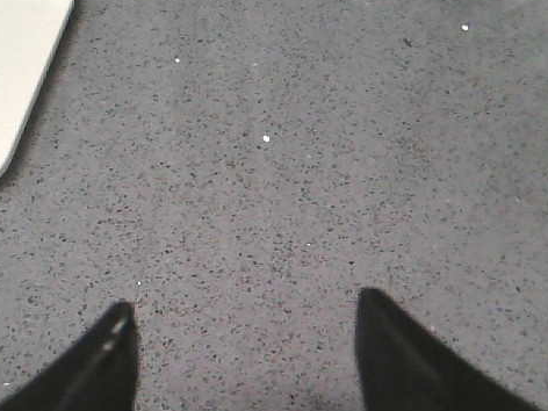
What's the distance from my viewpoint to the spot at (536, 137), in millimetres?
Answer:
405 millimetres.
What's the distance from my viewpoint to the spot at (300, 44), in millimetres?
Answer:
439 millimetres.
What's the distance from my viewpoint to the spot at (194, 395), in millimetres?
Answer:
288 millimetres.
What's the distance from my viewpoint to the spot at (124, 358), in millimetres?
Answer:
100 millimetres.
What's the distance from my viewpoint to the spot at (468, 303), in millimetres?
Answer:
330 millimetres.
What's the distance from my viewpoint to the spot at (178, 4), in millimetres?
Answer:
454 millimetres.
